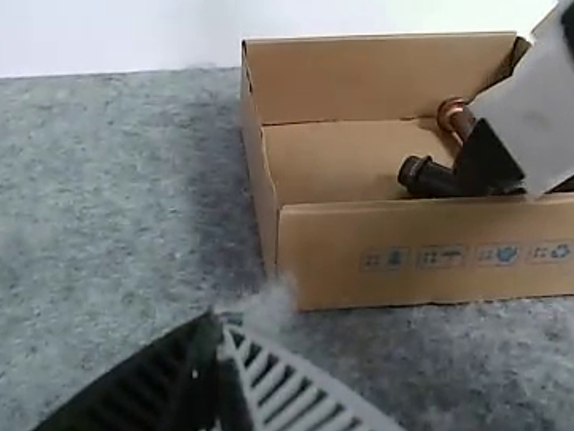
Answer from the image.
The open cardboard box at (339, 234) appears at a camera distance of 269 millimeters.
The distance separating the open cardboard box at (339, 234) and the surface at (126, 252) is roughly 105 millimeters.
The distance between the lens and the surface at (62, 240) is 324 millimeters.
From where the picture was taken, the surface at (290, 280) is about 280 millimeters away.
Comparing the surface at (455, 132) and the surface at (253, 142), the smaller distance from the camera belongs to the surface at (253, 142).
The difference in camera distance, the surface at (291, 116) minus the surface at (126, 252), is 86 millimeters.
